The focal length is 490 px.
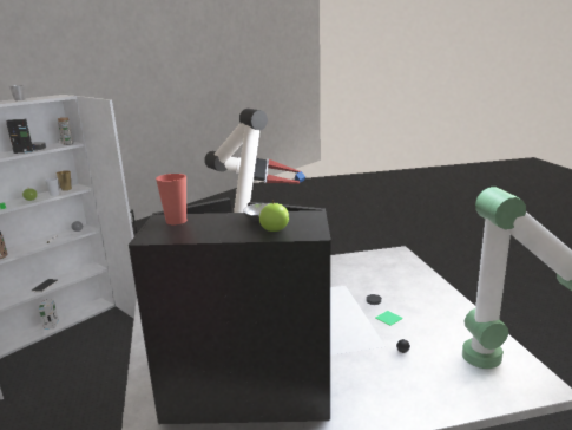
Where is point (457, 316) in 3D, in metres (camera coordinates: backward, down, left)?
(-1.593, 0.333, -0.561)

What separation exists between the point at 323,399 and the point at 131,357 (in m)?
0.620

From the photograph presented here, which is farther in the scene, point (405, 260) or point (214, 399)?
point (405, 260)

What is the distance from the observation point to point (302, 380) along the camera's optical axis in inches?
44.45

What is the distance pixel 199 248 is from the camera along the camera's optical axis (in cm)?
102.1

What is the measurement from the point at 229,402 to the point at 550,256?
2.800 ft

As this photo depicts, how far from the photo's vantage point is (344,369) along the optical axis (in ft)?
4.439

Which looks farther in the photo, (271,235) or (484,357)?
(484,357)

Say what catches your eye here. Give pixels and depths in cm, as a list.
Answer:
- cup (173, 197): 110.0 cm

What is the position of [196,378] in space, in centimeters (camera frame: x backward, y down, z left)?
(-113.1, 38.1, 20.8)

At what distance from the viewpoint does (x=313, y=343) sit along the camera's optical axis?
1094 millimetres

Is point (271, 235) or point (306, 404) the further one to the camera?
point (306, 404)

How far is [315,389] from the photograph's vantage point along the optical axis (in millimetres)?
1136

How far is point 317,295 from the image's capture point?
3.457ft

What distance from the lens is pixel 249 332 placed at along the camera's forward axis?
108.7cm

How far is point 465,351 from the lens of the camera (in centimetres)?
135.9

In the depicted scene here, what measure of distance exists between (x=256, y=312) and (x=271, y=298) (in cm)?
4.9

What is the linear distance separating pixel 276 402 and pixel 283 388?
0.147 feet
